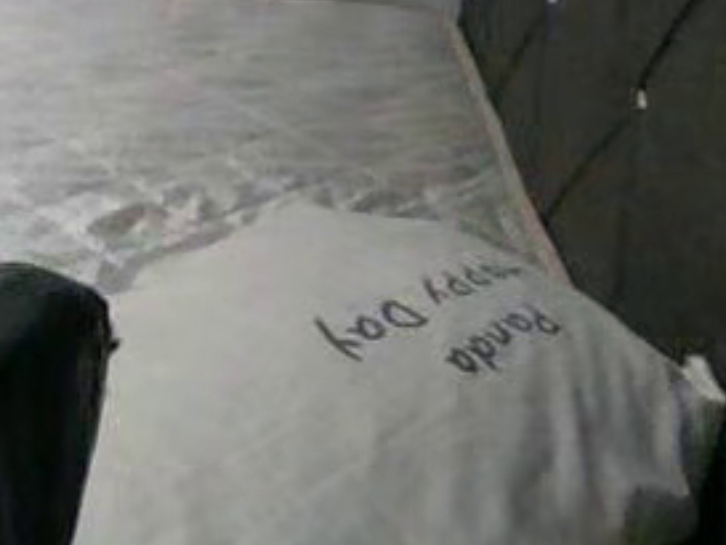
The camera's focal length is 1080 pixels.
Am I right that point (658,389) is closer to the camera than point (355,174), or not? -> yes
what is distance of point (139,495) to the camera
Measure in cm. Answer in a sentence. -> The camera sees point (139,495) at a depth of 37.6 centimeters.
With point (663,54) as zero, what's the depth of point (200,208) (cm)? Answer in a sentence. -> The additional distance from the camera to point (200,208), beyond point (663,54), is 19.5 centimeters.
